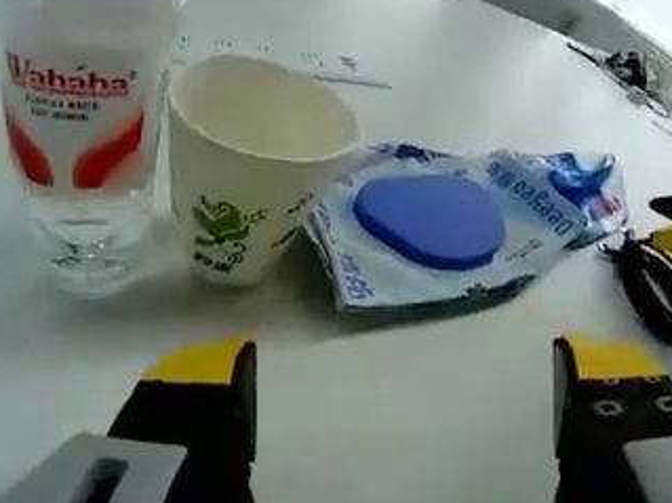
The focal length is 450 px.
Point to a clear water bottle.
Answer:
(97, 30)

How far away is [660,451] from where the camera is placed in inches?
2.26

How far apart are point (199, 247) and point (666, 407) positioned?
0.16 m

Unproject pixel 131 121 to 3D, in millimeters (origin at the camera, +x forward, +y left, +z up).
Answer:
(110, 57, 32)

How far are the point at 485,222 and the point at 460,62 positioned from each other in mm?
356

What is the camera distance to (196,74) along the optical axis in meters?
0.16

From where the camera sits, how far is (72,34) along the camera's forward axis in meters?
0.08

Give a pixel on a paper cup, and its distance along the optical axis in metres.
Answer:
(245, 167), 0.137 metres

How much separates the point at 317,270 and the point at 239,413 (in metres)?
0.13

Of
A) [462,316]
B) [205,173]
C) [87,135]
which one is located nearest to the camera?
[87,135]

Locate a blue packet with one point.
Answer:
(571, 186)

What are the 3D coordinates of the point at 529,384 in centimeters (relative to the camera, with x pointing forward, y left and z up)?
(21.0, -9.7, -7.4)

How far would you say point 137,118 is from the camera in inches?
4.36

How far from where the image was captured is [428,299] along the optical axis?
214 millimetres

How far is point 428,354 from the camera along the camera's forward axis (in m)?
0.21

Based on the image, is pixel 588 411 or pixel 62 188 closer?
pixel 588 411

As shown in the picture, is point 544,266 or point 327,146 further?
point 544,266

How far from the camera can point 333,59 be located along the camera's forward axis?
1.281 feet

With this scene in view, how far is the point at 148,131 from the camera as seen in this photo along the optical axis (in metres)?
0.12

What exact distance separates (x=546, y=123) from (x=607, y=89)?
1.884 ft
